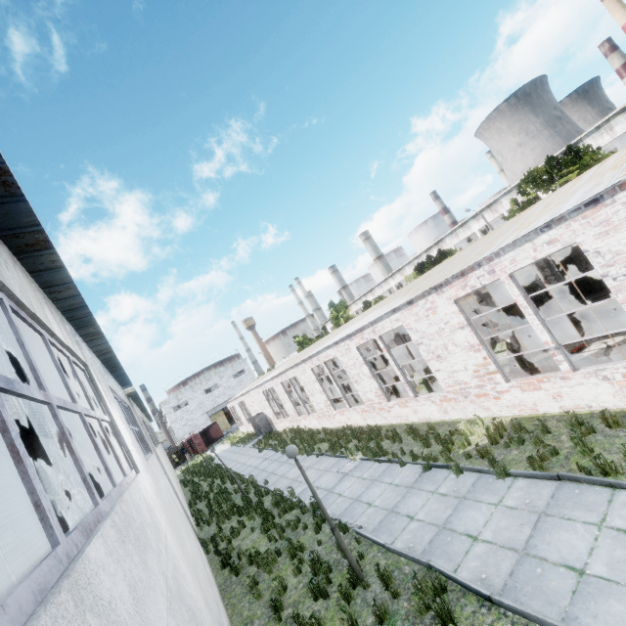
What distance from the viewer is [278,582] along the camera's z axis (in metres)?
8.38

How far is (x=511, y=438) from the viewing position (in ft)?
29.8

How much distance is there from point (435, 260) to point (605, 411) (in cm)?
2316

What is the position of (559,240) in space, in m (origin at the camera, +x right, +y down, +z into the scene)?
(5.99, -1.77, 7.59)

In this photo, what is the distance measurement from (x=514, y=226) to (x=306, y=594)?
12.5 metres

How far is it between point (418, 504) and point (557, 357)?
5.63m

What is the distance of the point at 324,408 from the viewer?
2141cm

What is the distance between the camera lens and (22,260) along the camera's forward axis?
3.90m

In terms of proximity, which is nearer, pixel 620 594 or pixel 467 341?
pixel 620 594

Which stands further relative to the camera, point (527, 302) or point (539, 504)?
point (527, 302)

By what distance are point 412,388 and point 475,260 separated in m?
6.75

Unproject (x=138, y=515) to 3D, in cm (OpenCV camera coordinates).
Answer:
(-188, 218, 336)

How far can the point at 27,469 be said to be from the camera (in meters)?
1.59

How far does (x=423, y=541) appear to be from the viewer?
7.43 metres

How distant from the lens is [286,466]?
19.0m

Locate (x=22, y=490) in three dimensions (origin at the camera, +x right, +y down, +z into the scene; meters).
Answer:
(-1.44, 0.88, 1.55)

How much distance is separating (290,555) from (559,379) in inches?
375

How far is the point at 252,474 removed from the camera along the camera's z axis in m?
20.3

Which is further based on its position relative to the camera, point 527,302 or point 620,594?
point 527,302

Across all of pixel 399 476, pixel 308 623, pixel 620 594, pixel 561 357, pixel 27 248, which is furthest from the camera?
pixel 399 476

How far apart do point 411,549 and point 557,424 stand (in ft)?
17.4

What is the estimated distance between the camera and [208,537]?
46.9 feet

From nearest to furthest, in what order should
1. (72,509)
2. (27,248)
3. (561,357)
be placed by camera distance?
(27,248) < (561,357) < (72,509)
